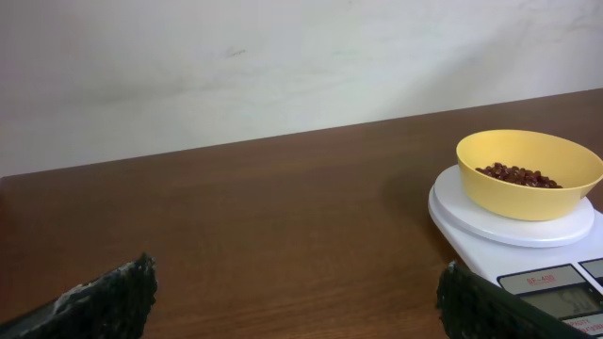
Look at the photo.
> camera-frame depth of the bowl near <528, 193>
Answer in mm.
roughly 259 mm
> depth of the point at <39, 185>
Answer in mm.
roughly 554 mm
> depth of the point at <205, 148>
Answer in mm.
roughly 613 mm
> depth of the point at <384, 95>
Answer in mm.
roughly 609 mm
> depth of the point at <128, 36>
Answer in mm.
roughly 510 mm
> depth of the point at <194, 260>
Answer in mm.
roughly 345 mm
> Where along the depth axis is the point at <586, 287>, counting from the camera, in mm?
roughly 242 mm
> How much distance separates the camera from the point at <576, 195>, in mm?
roughly 256 mm
